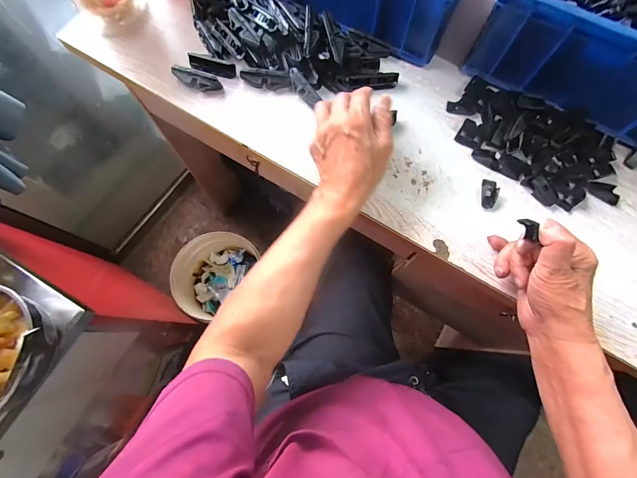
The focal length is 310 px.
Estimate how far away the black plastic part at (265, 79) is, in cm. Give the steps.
Endpoints: (239, 76), (291, 81)
Actual size ~ 7.6 cm
Apparent size = sqrt((291 - 239)**2 + (81 - 76)**2) = 52 px
Distance = focal length * actual size / apparent size = 310 * 7.6 / 52 = 45.3 cm
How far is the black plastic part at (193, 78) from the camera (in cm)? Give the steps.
Endpoints: (171, 72), (223, 88)
Actual size ~ 7.9 cm
Apparent size = sqrt((223 - 171)**2 + (88 - 72)**2) = 54 px
Distance = focal length * actual size / apparent size = 310 * 7.9 / 54 = 45.4 cm
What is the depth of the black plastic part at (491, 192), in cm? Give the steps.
Endpoints: (490, 180), (488, 209)
Actual size ~ 3.9 cm
Apparent size = sqrt((490 - 488)**2 + (209 - 180)**2) = 29 px
Distance = focal length * actual size / apparent size = 310 * 3.9 / 29 = 41.7 cm
